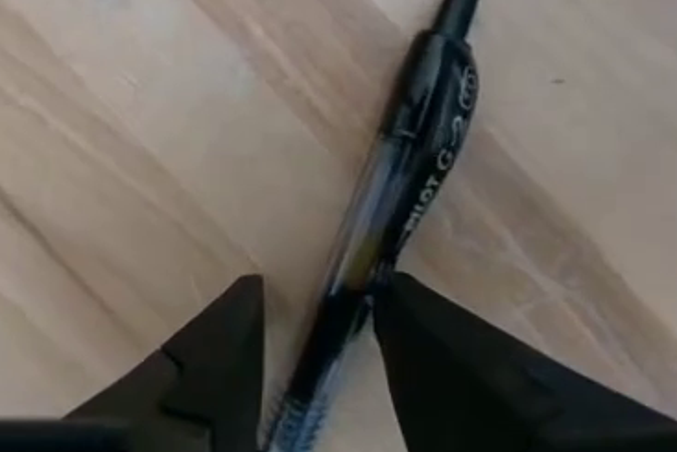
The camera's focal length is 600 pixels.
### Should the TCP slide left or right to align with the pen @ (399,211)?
right

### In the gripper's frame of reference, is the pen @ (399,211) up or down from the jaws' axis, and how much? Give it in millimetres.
17 up

